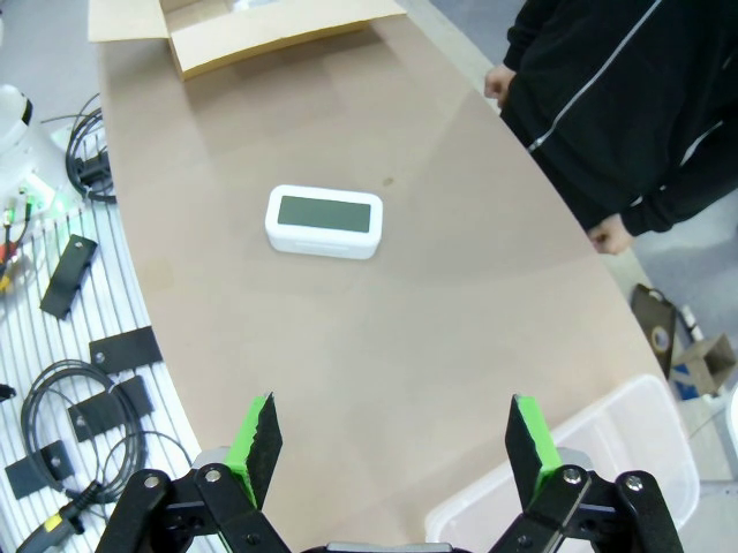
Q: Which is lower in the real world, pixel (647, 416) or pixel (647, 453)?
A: Pixel (647, 453).
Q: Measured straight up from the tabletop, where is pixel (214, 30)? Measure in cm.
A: Roughly 11.0 cm.
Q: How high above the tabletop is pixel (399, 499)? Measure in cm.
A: Roughly 0.0 cm.
